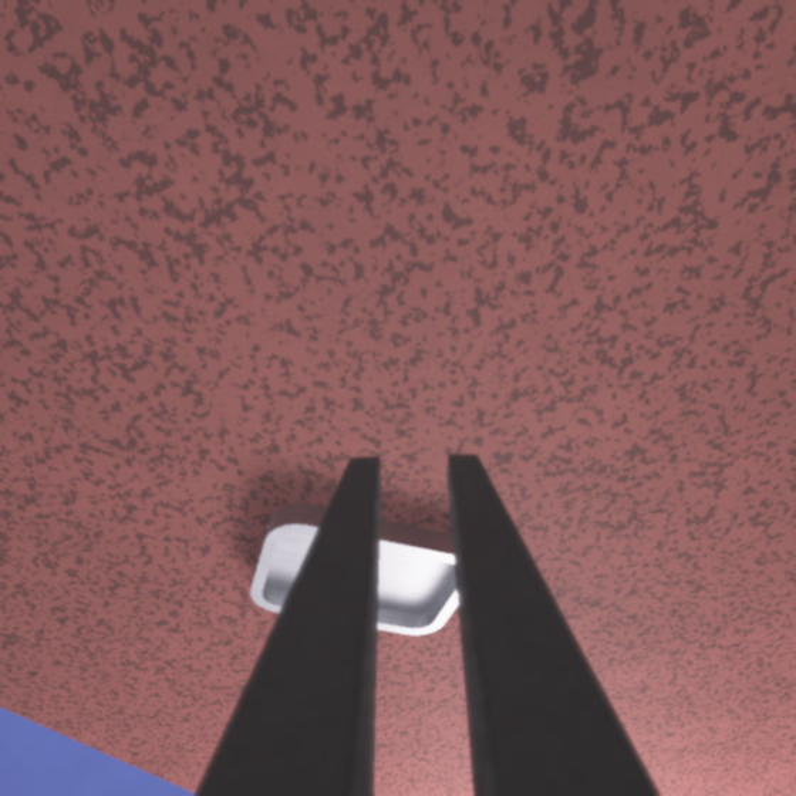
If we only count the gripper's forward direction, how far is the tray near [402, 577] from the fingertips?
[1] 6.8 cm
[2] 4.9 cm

[1]

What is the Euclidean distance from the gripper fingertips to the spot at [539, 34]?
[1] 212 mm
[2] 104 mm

[2]

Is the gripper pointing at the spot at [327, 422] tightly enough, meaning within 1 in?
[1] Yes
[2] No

[2]

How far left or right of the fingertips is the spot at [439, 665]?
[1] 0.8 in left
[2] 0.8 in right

[2]

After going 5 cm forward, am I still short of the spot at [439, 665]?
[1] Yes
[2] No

[1]

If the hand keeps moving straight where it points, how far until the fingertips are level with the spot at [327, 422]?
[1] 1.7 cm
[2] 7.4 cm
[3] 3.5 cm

[2]

